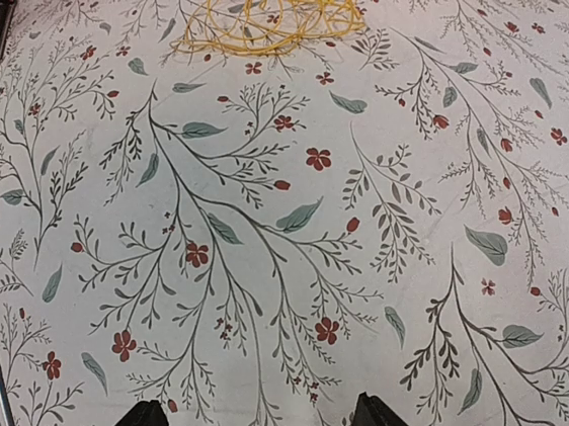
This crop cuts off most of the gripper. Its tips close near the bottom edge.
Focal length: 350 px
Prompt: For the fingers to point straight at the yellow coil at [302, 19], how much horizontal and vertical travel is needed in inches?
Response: Right: 2 inches, up: 6 inches.

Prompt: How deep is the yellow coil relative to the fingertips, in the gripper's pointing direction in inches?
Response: 10 inches.

